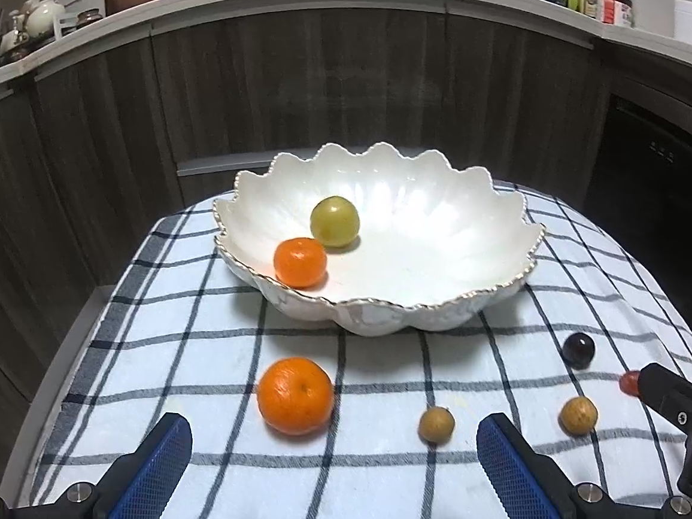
Find the real distance, not the image one, between the small orange near [296, 397] and the dark cherry near [579, 345]. I need it in centimetres. Approximately 21.0 centimetres.
Find the real distance, not the image one, between the white scalloped bowl near [443, 248] and the yellow-green fruit near [336, 221]. I need it in centimetres. Approximately 11.3 centimetres.
How wide is the small orange near [296, 397] where the fingers would close on it, in centimetres? 4.4 centimetres or so.
Nearer to camera: the dark cherry near [579, 345], or the yellow-green fruit near [336, 221]? The closer one is the dark cherry.
